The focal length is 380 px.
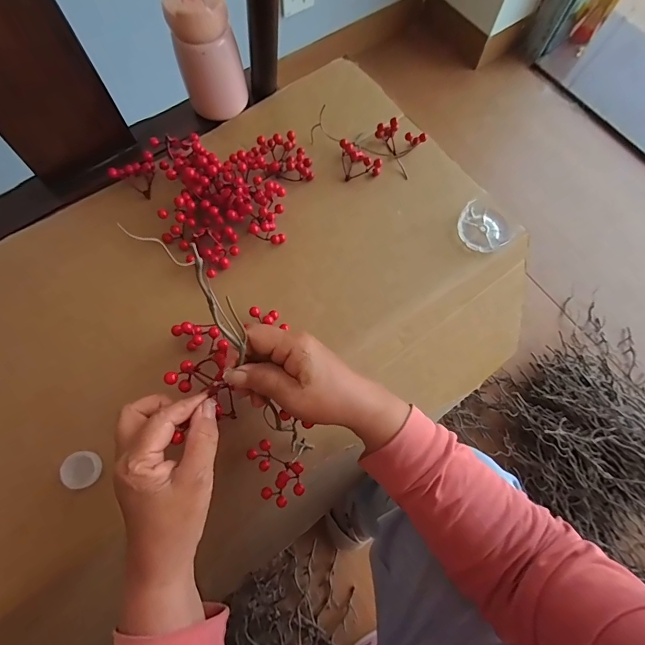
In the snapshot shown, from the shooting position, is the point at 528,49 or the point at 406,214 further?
the point at 528,49

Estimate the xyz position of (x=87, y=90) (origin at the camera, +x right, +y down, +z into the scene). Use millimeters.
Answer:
(-263, -260, 426)

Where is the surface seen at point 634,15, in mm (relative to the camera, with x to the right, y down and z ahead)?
(998, -981, 1216)

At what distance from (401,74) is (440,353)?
40.27 inches

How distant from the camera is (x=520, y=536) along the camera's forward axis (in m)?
0.29

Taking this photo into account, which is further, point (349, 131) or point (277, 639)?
point (277, 639)

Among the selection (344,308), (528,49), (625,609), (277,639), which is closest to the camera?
(625,609)

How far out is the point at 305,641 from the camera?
64.2 centimetres

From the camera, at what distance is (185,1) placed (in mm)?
398

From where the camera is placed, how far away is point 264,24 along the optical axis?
1.373 feet

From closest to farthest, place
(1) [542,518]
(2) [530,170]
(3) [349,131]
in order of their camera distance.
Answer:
(1) [542,518] < (3) [349,131] < (2) [530,170]

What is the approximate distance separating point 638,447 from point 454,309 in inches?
20.39

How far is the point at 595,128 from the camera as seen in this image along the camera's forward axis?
103.7cm

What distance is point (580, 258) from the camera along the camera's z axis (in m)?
0.91

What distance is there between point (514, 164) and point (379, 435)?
0.92 m

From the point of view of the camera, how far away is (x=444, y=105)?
1.02 metres

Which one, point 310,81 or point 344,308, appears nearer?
point 344,308

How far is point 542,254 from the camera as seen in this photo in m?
0.90

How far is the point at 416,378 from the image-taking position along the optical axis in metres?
0.47

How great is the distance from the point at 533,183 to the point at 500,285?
598 mm

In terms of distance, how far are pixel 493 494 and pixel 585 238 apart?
2.854 feet

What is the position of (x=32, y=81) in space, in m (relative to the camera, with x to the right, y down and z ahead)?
(-0.300, -0.249, 0.393)

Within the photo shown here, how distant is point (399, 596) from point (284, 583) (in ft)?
1.22
